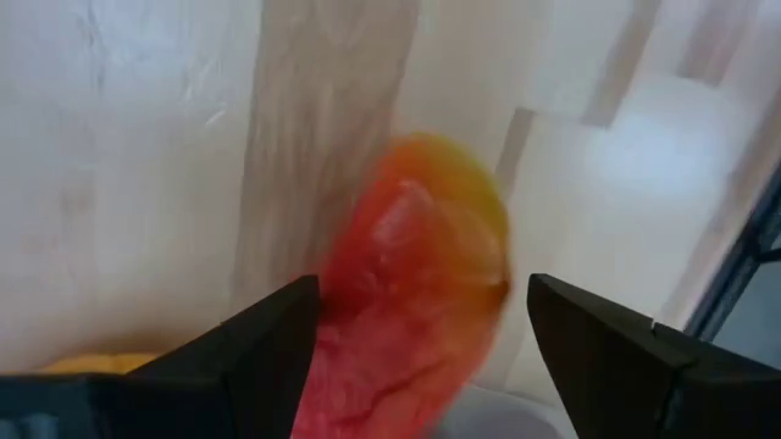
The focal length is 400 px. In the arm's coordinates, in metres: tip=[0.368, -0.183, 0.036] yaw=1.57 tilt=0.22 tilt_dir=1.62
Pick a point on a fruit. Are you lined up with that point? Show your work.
Fruit: at (420, 268)
Where the gripper would land: (423, 281)
Offset right in the picture ≈ -0.001 m
Offset up in the picture ≈ 0.004 m
Picture right, in the arm's axes = (cos(yaw), sin(yaw)) = (cos(1.57), sin(1.57)) = (0.001, 1.000)
Picture up, in the arm's axes = (-sin(yaw), cos(yaw)) = (-1.000, 0.001)
Move = offset right * picture right + offset up * picture up = -0.001 * (0.001, 1.000) + 0.004 * (-1.000, 0.001) = (-0.004, -0.001) m
Goal = tip + move = (0.368, -0.183) + (-0.004, -0.001) = (0.364, -0.184) m
Length of the move = sqrt((-0.004)^2 + (-0.001)^2) = 0.004 m
Lined up (within 0.02 m)? 0.004 < 0.02, so yes
